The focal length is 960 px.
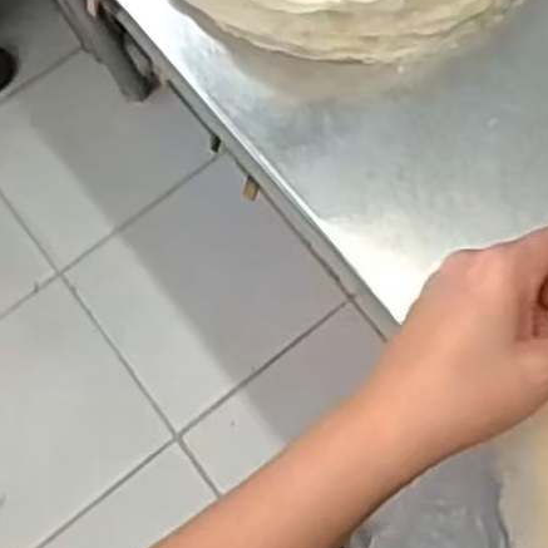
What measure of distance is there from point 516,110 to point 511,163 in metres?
0.033

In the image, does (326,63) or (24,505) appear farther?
(24,505)

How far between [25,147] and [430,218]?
3.574ft

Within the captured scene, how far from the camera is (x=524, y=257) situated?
0.390m

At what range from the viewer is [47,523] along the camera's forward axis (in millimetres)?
1356

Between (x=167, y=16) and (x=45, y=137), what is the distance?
3.121 feet

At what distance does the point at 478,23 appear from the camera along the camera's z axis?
1.750 ft

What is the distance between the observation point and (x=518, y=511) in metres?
0.420

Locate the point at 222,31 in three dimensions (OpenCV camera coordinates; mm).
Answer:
(-30, -140, 550)

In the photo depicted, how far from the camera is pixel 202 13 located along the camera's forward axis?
55.3 centimetres

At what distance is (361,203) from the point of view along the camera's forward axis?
50.8 centimetres

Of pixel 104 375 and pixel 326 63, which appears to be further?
pixel 104 375

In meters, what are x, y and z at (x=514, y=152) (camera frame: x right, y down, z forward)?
(0.131, -0.066, 0.510)

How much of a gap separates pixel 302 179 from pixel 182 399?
0.924 m

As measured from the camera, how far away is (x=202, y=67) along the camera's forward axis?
542 millimetres

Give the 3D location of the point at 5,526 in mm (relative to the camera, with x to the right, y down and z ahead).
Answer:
(-346, 325, 1345)

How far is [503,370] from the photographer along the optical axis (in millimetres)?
374

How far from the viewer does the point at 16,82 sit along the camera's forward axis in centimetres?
153.0

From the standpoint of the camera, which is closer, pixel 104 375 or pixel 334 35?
pixel 334 35

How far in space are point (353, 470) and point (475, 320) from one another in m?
0.075

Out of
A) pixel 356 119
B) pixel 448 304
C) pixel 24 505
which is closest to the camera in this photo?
pixel 448 304

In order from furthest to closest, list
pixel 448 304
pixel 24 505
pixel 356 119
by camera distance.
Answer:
pixel 24 505, pixel 356 119, pixel 448 304

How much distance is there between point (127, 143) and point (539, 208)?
1014mm
